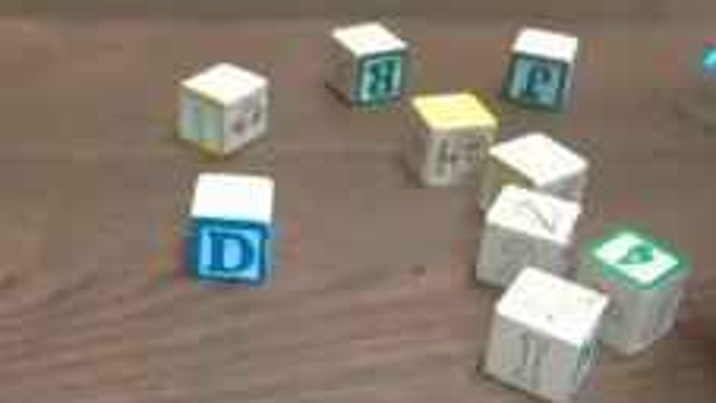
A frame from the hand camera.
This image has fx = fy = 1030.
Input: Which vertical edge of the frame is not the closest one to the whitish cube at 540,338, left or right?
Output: left
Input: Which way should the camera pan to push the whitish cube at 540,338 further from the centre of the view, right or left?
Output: left
